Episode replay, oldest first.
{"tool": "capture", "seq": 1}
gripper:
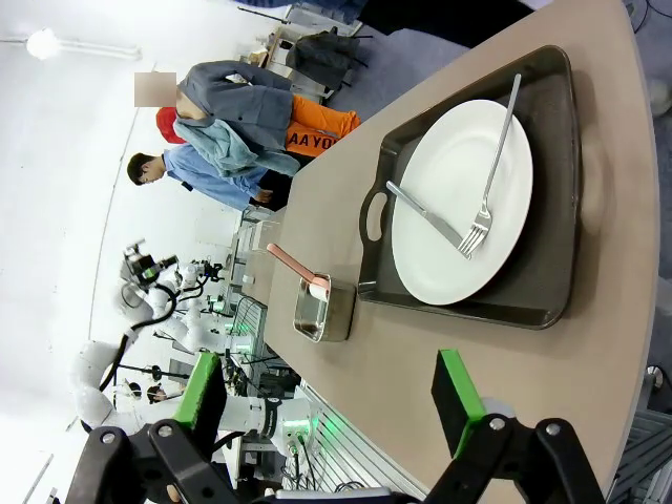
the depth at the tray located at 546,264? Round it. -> ~1 ft
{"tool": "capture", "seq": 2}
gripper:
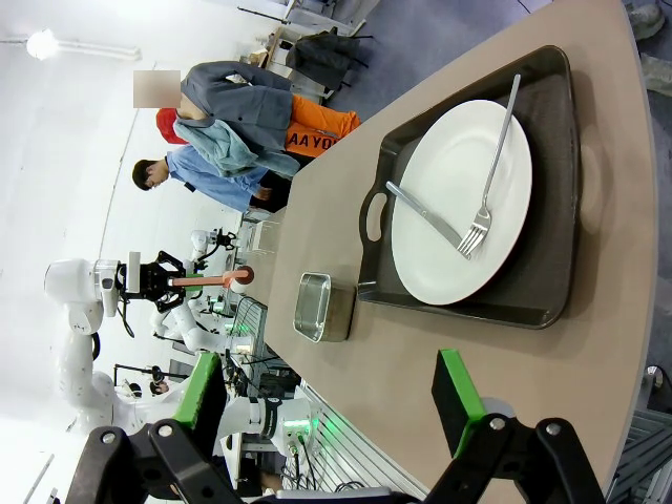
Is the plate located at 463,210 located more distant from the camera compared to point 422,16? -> nope
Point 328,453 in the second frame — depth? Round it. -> ~3 ft
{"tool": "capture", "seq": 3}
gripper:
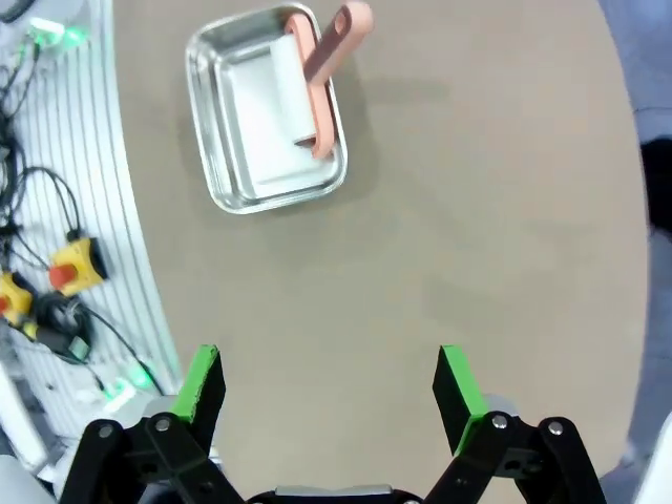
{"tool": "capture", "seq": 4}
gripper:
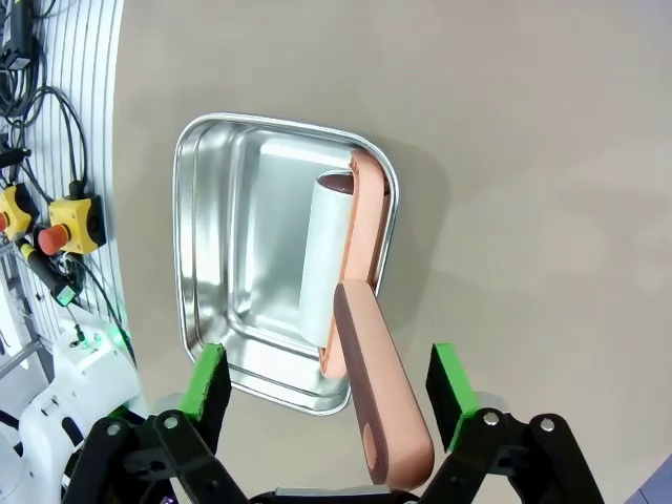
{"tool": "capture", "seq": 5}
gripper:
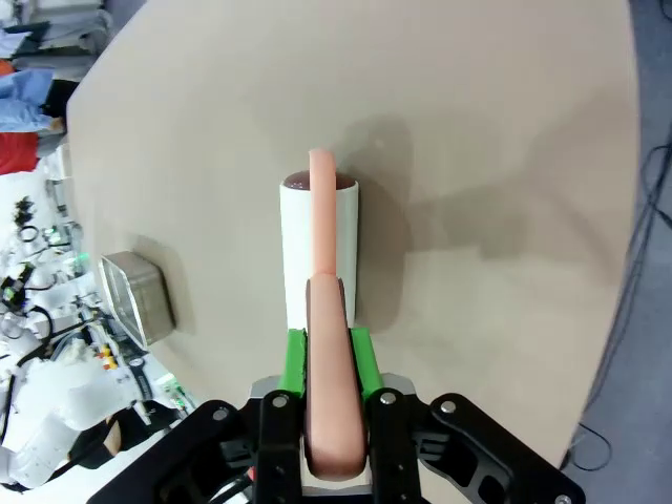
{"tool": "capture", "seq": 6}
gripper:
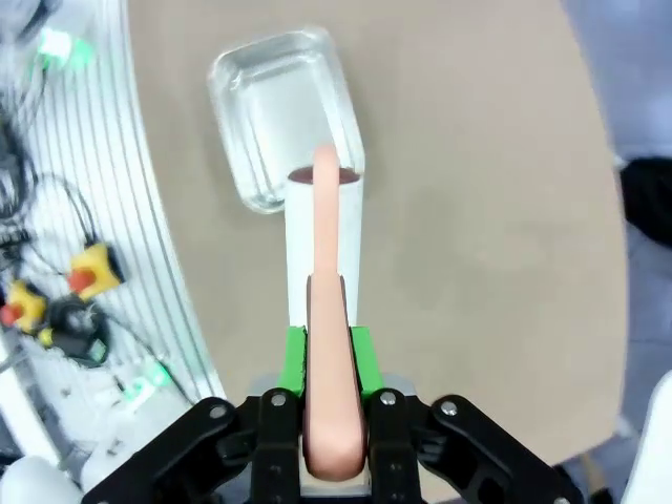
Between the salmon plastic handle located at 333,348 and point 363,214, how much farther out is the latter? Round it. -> ~1 ft
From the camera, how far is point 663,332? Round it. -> ~4 ft
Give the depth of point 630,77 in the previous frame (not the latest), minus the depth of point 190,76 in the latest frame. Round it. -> -1 ft
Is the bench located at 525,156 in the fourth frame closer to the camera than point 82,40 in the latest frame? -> yep
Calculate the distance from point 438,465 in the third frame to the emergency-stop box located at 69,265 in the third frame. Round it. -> ~2 ft
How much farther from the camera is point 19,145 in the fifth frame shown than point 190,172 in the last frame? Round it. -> 5 ft
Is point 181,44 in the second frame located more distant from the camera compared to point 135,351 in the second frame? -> nope
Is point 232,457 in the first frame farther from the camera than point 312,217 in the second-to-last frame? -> yep
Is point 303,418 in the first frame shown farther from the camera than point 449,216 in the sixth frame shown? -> yep
